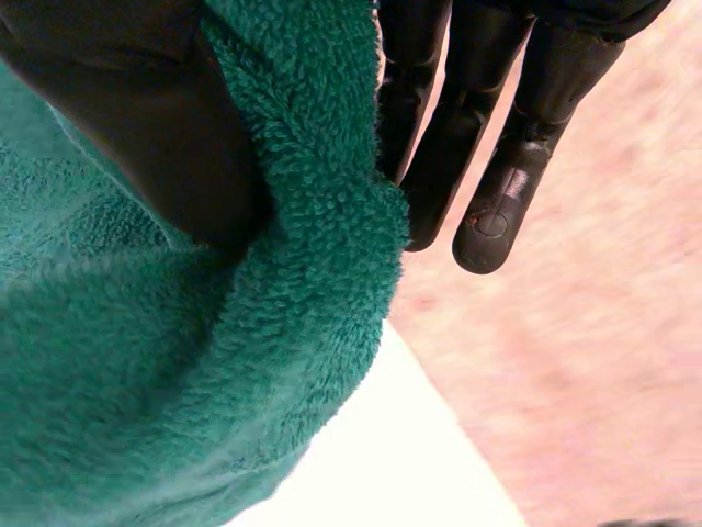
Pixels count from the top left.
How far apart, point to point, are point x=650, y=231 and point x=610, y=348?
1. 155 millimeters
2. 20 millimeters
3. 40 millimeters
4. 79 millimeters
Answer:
1.
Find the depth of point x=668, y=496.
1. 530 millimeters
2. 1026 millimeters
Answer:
1.
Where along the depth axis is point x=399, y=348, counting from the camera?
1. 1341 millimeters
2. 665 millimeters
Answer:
2.
